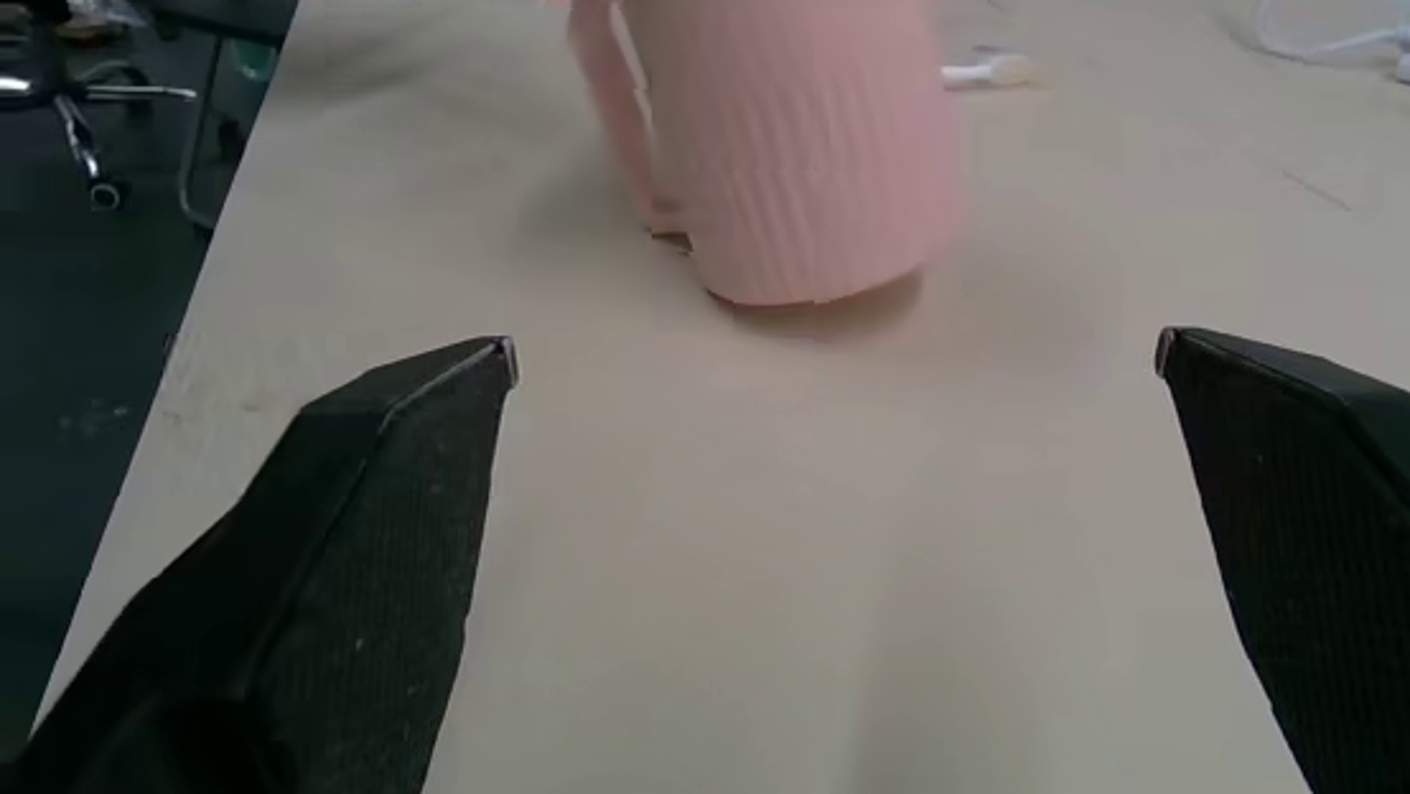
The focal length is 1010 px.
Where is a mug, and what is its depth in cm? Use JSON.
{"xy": [795, 141], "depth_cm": 23.9}
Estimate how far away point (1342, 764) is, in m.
0.071
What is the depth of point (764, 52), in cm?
23.0
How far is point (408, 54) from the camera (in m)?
0.424
